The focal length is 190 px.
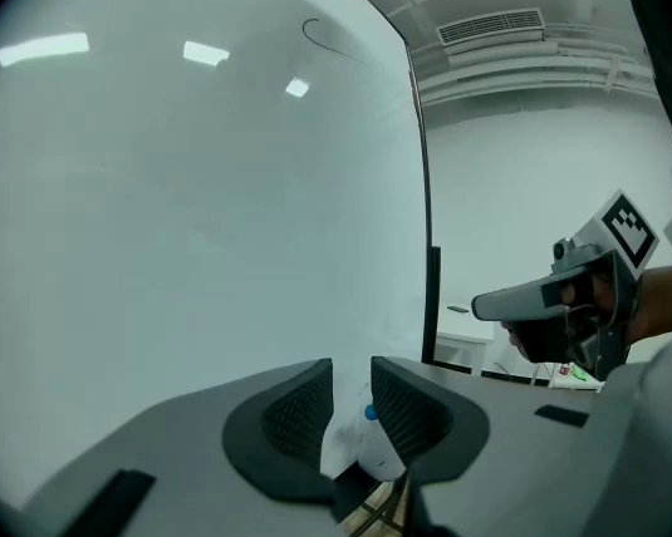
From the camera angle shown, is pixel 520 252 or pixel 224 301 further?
pixel 520 252

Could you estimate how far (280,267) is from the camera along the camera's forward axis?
0.135m

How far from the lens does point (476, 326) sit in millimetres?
908

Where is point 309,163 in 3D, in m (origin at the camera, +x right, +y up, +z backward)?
(-0.023, 0.087, -0.145)

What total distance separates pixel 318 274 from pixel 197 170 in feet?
0.372

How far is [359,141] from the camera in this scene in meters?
0.187

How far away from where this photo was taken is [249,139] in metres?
0.110

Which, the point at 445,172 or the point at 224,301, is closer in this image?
the point at 224,301

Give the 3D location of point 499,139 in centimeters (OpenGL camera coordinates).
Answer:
(154.1, 125.4, -123.3)

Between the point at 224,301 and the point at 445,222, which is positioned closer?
the point at 224,301

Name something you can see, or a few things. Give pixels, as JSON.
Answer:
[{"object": "holder", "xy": [374, 449]}]

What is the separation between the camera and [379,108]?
0.697 feet

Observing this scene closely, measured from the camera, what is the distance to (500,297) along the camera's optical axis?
0.133 m

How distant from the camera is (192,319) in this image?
95 mm

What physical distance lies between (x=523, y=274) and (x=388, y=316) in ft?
5.875

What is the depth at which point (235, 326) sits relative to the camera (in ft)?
0.370

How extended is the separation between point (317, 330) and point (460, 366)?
208.2cm

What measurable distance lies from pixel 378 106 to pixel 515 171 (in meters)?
1.943
